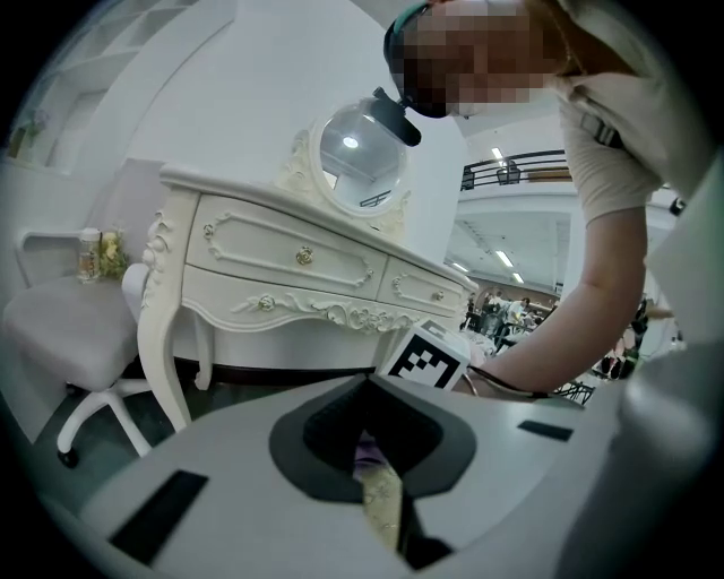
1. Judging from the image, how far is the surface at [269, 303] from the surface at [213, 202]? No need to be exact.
approx. 7 inches
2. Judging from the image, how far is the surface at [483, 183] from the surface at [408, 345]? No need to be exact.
approx. 154 inches
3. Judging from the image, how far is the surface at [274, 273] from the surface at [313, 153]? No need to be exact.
approx. 24 inches
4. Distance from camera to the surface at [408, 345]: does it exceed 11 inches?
no
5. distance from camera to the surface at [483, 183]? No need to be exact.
approx. 101 inches
